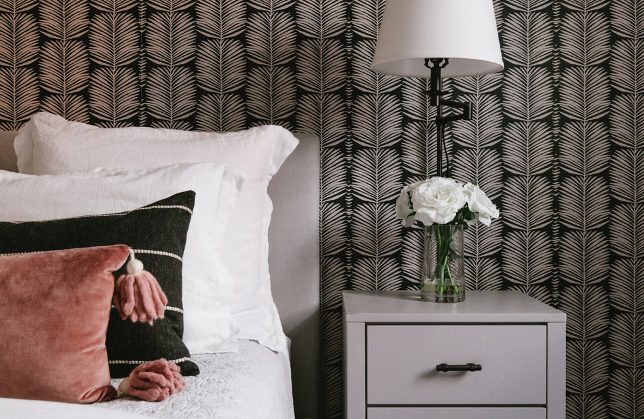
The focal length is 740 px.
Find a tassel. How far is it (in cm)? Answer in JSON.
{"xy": [138, 294], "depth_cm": 134.0}
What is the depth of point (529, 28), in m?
2.049
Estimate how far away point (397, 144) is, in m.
2.073
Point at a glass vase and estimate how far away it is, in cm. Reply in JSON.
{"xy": [443, 264], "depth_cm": 179.2}
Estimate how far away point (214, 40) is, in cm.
208.0
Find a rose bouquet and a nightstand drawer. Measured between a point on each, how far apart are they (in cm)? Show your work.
Rose bouquet: pixel (444, 228), depth ≈ 179.3 cm
Nightstand drawer: pixel (456, 346), depth ≈ 170.2 cm
Offset in the image plane ≈ 27.1 cm
Depth offset = 179.3 - 170.2 = 9.1 cm
Total distance = √(offset in the image plane² + depth offset²) = √(27.1² + 9.1²) = 28.6 cm
